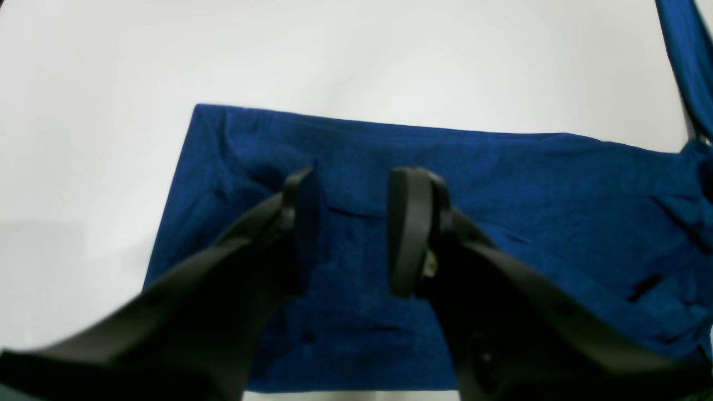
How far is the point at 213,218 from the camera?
0.489 ft

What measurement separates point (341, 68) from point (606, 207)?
258mm

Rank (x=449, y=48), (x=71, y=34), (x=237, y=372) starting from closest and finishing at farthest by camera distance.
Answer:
(x=237, y=372) → (x=71, y=34) → (x=449, y=48)

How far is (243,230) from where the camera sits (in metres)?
0.089

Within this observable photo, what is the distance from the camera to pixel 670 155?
30.0 centimetres

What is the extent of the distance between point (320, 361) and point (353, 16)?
0.211 metres

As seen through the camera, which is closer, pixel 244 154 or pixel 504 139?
pixel 244 154

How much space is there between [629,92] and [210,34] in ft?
1.180

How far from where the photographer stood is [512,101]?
0.764 feet

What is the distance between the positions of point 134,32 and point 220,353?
0.159 metres

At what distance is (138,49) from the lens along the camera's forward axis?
145mm

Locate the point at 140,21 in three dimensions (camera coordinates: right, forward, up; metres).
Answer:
(-0.108, 0.144, 0.088)

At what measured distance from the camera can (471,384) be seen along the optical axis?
0.256 feet

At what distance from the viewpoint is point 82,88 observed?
0.138 meters

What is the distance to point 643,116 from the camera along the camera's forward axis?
0.297 m

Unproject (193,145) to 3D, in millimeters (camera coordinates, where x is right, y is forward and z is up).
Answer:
(-87, 156, 30)

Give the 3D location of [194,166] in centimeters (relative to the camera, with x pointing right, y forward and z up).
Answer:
(-8.6, 15.6, 1.9)

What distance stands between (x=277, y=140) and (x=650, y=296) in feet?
1.141

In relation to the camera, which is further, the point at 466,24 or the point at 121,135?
the point at 466,24

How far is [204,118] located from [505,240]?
0.215 m

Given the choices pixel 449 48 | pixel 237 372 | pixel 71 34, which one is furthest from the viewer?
pixel 449 48

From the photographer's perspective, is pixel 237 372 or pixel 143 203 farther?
pixel 143 203

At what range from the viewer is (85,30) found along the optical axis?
0.137 meters
